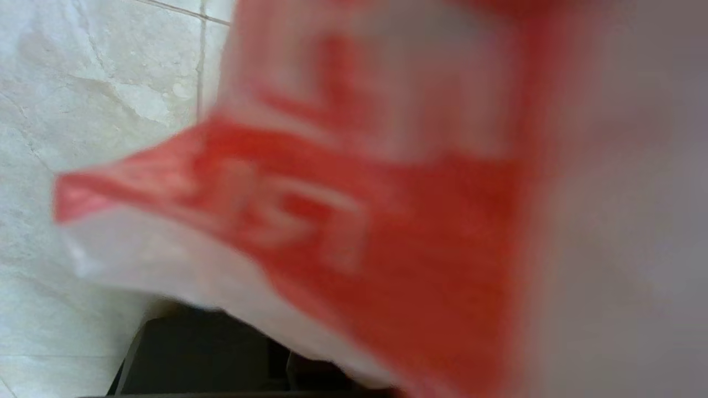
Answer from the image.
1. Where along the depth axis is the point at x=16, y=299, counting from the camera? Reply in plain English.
The point at x=16, y=299 sits 479 millimeters from the camera.
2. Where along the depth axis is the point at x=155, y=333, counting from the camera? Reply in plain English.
The point at x=155, y=333 sits 463 millimeters from the camera.
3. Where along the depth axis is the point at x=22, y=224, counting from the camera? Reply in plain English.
The point at x=22, y=224 sits 398 millimeters from the camera.
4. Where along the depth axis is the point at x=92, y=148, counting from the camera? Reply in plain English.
The point at x=92, y=148 sits 351 millimeters from the camera.
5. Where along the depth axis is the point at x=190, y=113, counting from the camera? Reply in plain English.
The point at x=190, y=113 sits 343 millimeters from the camera.
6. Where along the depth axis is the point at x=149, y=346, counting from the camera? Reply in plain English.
The point at x=149, y=346 sits 448 millimeters from the camera.
